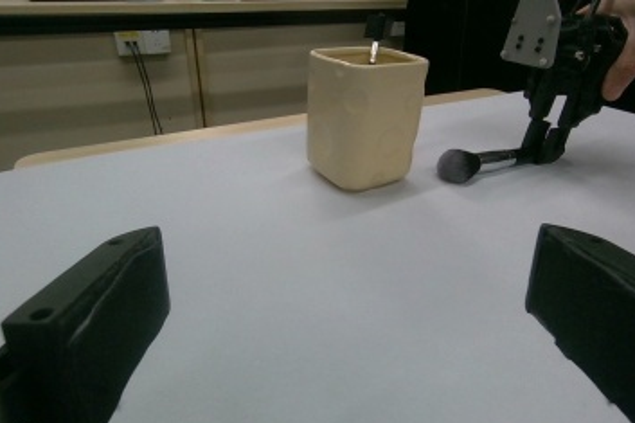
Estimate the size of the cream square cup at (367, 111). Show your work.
Actual size ≈ 13.4 cm
Edges: (367, 47), (367, 188)
Size in the image = 188 − 47 = 141 px
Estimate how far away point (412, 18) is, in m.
1.332
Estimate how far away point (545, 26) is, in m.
0.327
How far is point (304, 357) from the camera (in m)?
0.200
